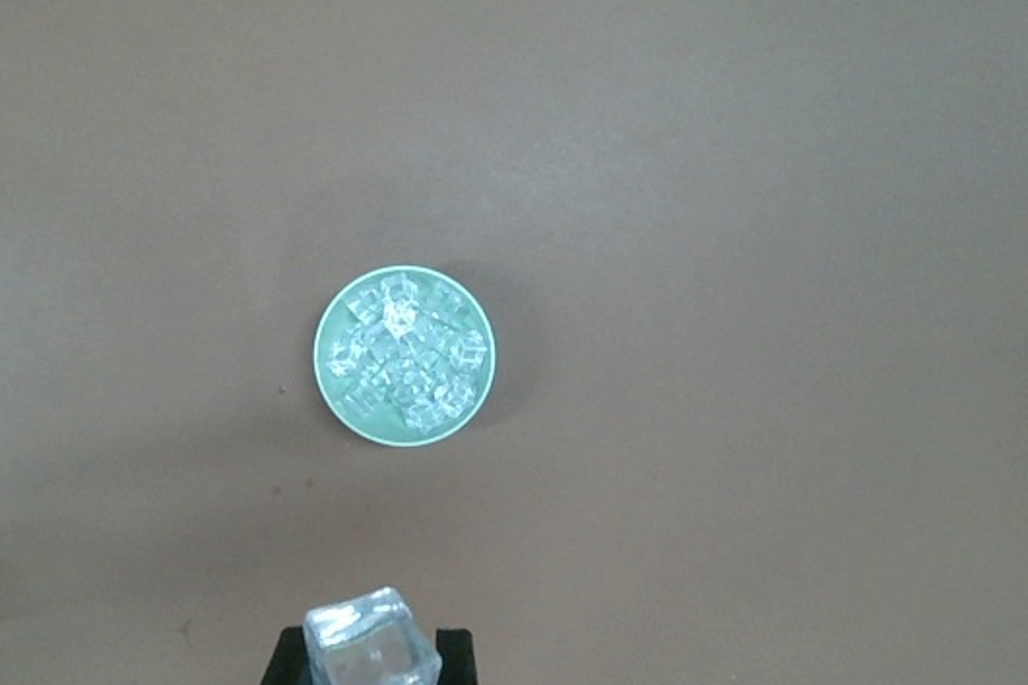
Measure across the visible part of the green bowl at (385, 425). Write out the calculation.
Actual size ~ 13.5 cm
Opposite edges: (315, 356), (495, 356)
Apparent size = 495 - 315 = 180 px
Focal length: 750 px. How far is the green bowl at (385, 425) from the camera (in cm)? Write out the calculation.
Depth = focal length * actual size / apparent size = 750 * 13.5 / 180 = 56.2 cm
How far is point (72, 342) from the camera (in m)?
0.612
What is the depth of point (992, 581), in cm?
63.3
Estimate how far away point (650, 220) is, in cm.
58.8
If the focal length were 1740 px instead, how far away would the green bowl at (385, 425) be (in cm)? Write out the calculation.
Depth = focal length * actual size / apparent size = 1740 * 13.5 / 180 = 130.5 cm
